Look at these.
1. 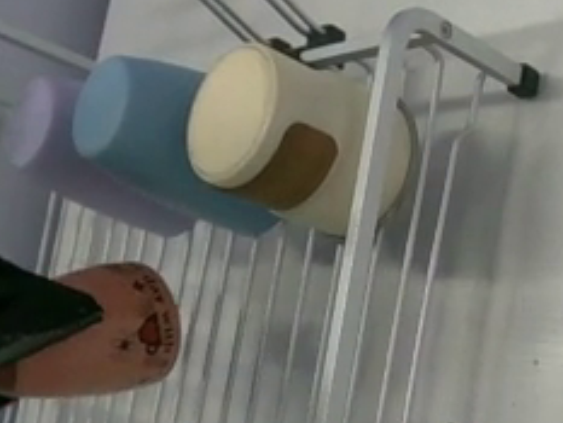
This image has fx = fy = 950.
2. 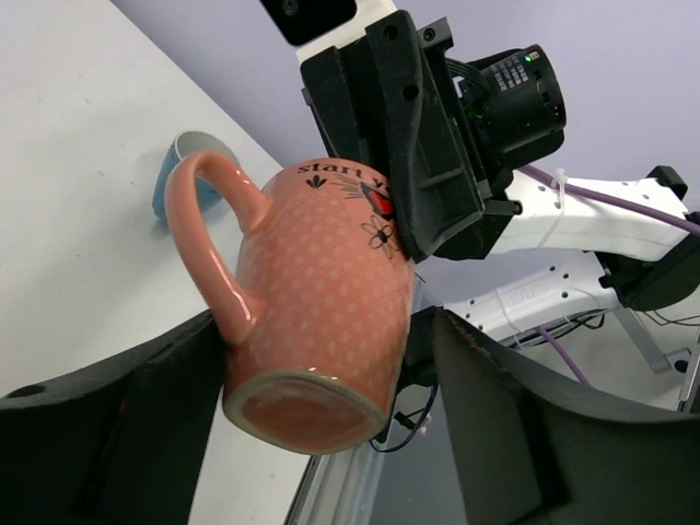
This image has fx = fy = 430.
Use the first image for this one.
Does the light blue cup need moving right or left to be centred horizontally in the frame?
Right.

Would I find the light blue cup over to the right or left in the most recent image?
Left.

